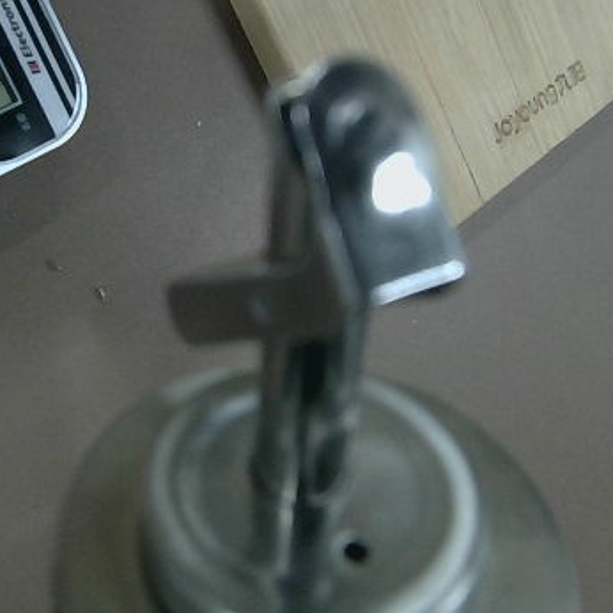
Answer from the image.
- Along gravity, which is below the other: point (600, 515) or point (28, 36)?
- It's point (600, 515).
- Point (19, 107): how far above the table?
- Its height is 20 mm.
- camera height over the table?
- The camera is at 280 mm.
